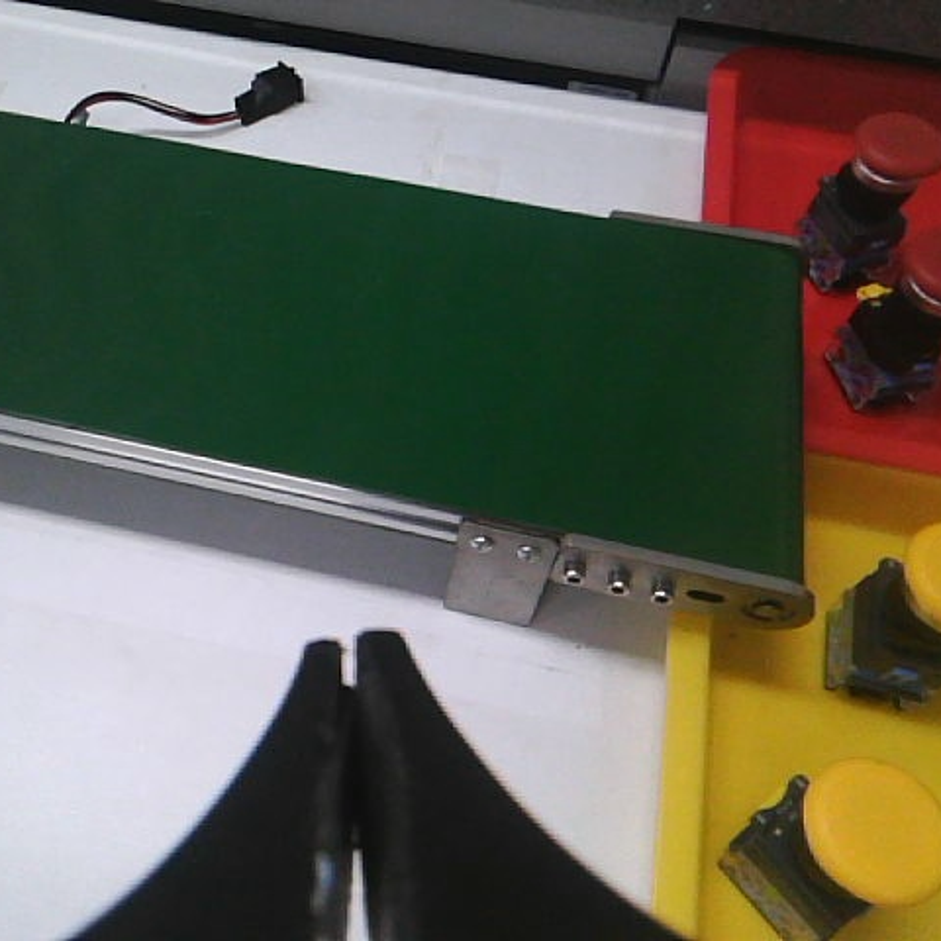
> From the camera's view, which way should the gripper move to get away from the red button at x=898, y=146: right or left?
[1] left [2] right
1
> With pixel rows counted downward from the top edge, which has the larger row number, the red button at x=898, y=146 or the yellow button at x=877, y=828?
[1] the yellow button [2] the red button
1
